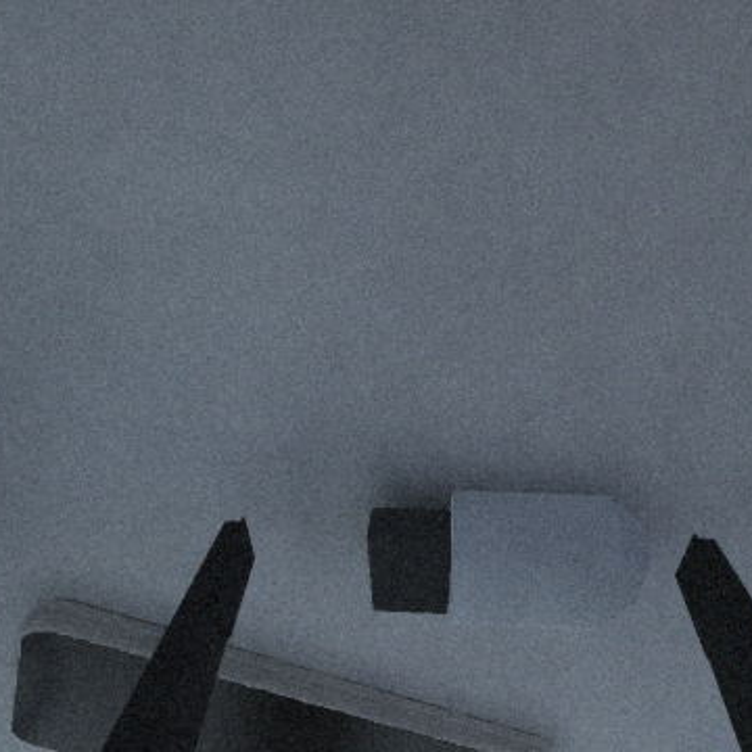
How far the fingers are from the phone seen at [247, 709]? 8.4 centimetres
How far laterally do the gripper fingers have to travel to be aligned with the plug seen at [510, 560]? 0.7 centimetres to the right
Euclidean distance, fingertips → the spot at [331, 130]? 7.3 centimetres
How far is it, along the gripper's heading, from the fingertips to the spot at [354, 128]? 0.9 centimetres
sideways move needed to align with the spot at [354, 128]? 1.7 centimetres to the left
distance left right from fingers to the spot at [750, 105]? 3.0 centimetres to the right
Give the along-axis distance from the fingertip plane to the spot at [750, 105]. 0.8 centimetres
